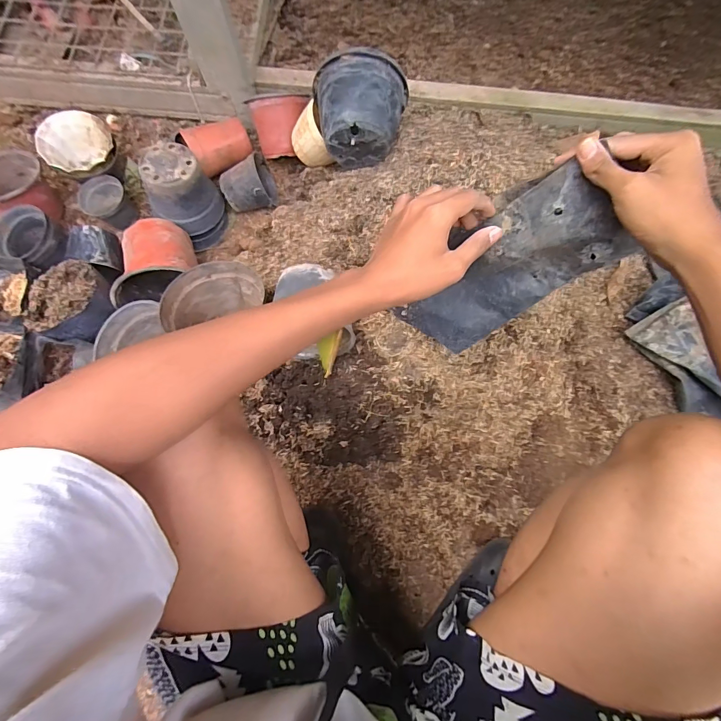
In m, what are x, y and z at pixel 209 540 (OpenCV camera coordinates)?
(-0.108, 0.128, 0.272)

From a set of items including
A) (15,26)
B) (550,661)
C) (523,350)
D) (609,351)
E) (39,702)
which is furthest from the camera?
(15,26)

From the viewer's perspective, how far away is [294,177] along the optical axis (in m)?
0.73

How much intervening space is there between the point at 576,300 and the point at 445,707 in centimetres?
56.8

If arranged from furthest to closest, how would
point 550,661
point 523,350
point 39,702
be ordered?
point 523,350, point 550,661, point 39,702

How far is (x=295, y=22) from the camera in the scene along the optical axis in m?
0.84

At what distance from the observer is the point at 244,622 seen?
0.939 ft

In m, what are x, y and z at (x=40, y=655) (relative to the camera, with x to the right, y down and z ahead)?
(-0.133, 0.123, 0.158)

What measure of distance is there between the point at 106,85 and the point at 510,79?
785 mm

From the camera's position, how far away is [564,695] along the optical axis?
0.27 m

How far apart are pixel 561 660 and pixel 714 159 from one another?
943 millimetres

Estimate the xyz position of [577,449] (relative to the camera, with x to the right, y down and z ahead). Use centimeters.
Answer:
(32.8, 13.5, 57.6)

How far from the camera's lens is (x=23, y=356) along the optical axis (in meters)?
0.56

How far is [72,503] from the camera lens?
0.19 m

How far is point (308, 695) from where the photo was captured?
26.7 centimetres

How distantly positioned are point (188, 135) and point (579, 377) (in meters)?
0.77

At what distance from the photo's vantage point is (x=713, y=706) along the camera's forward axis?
9.45 inches

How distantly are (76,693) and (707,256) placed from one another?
1.358 ft

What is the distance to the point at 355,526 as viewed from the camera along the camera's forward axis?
1.843 ft

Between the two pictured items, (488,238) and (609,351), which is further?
(609,351)

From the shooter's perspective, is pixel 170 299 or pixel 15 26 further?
pixel 15 26

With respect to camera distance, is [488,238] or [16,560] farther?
[488,238]

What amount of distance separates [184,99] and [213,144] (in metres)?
0.11
